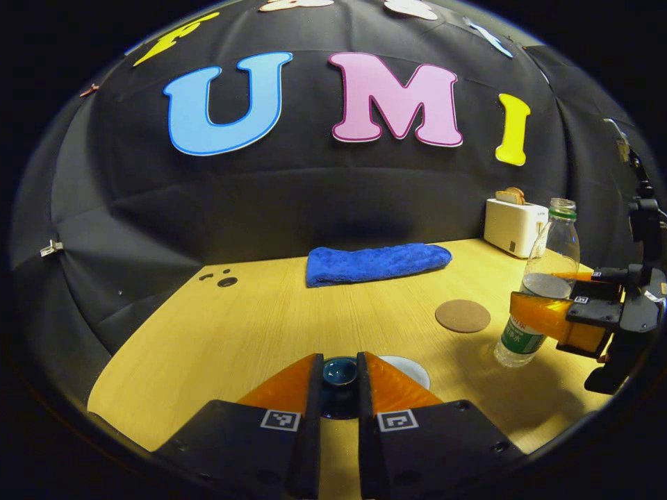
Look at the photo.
For my depth test, please say which of the spot at (211, 239) and the dark teal teacup lid at pixel (338, 370) is the farther object. Reply in plain English.
Answer:
Probably the spot at (211, 239).
So which is further, the wooden table at pixel (251, 326) or the white toaster at pixel (513, 225)? Reply in plain English.
Answer:
The farther one is the white toaster.
What distance is the folded blue towel at pixel (377, 262) from the camera at (inches)? Reply in plain English.
Answer:
The camera is 21 inches from the folded blue towel at pixel (377, 262).
How much distance separates the camera from the white teacup at pixel (409, 369) (inches)? Reply in plain English.
Answer:
About 7 inches.
In three-dimensional space, how far apart are the round brown coaster at pixel (461, 316) and the dark teal teacup lid at pixel (338, 370) (inches)? Reply in plain English.
Answer:
Looks like 11 inches.
I wonder if the round brown coaster at pixel (461, 316) is further away from the camera than the spot at (495, 211). Yes or no?
Answer:
No.
Depth estimate for the spot at (283, 107), please. Report lengths in inches. Reply in plain English.
Answer:
The camera is 16 inches from the spot at (283, 107).
